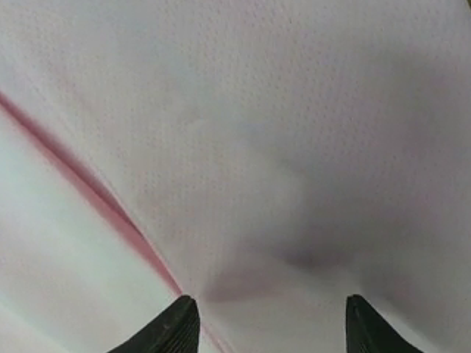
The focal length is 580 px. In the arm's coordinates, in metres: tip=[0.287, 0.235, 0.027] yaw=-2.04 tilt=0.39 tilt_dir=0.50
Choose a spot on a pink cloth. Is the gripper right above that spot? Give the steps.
Pink cloth: pixel (117, 93)
Where the gripper would land: (283, 280)
Offset right in the image ≈ -0.041 m
Offset up in the image ≈ 0.049 m
Image right, in the arm's axes = (cos(yaw), sin(yaw)) = (cos(-2.04), sin(-2.04)) = (-0.452, -0.892)
Image up, in the arm's axes = (-sin(yaw), cos(yaw)) = (0.892, -0.452)
Move = offset right × image right + offset up × image up = -0.041 × (-0.452, -0.892) + 0.049 × (0.892, -0.452) = (0.062, 0.014) m
New position = tip + move = (0.287, 0.235) + (0.062, 0.014) = (0.349, 0.249) m
Length of the move = √(0.062² + 0.014²) = 0.064 m
Lined up (within 0.02 m)? 0.064 ≥ 0.02, so no
